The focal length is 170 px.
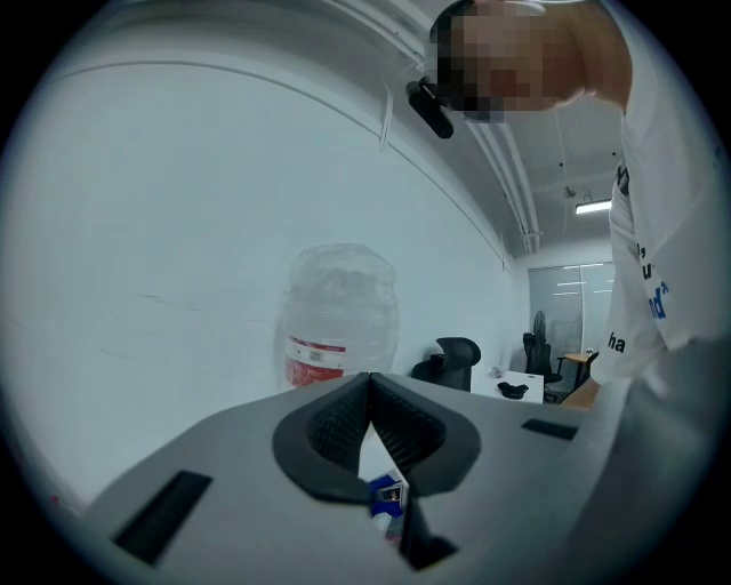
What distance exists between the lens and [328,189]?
544mm

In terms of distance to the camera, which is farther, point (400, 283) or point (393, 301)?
point (400, 283)

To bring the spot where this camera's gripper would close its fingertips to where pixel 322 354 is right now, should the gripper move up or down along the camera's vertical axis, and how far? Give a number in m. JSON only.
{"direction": "down", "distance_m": 0.057}

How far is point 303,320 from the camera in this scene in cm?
28.8

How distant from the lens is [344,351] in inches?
11.09

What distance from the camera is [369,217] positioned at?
64.7 cm

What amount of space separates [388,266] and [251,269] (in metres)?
0.34

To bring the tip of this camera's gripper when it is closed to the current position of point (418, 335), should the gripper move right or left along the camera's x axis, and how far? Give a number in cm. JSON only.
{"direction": "right", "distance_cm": 24.4}

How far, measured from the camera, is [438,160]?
3.680 ft

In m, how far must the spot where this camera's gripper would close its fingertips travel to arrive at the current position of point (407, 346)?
0.69

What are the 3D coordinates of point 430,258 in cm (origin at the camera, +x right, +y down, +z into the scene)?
(34.4, -16.8, 88.9)

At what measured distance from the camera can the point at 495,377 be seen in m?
1.18

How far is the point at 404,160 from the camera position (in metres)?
0.84

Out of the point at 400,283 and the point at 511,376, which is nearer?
the point at 400,283

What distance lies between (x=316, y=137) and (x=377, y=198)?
345mm

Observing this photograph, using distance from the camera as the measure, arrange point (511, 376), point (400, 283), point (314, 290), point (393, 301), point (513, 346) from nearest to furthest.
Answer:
1. point (314, 290)
2. point (393, 301)
3. point (400, 283)
4. point (511, 376)
5. point (513, 346)

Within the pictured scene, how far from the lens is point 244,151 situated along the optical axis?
1.220ft

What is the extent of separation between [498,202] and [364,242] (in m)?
2.68

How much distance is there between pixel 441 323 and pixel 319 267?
84.9cm

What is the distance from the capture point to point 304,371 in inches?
10.94

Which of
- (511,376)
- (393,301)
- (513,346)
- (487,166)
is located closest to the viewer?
(393,301)

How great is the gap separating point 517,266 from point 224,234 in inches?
179.80

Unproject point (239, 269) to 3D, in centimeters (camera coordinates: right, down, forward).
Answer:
(-32.0, -5.3, 37.6)

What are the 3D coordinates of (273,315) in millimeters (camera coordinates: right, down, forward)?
(-245, 69, 421)

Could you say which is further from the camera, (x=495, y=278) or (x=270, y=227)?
(x=495, y=278)

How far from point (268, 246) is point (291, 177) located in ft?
0.80

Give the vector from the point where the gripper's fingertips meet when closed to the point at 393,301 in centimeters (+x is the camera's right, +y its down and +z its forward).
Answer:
(4.5, -3.2, 22.0)
